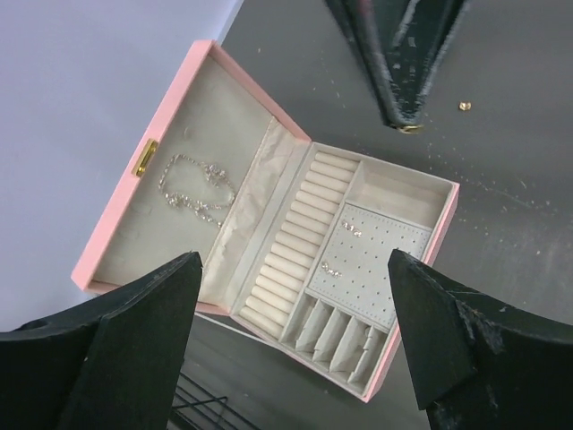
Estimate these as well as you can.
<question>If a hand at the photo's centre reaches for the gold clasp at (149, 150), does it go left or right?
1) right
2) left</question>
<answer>2)</answer>
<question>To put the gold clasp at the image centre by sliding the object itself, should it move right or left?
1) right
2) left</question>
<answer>1)</answer>
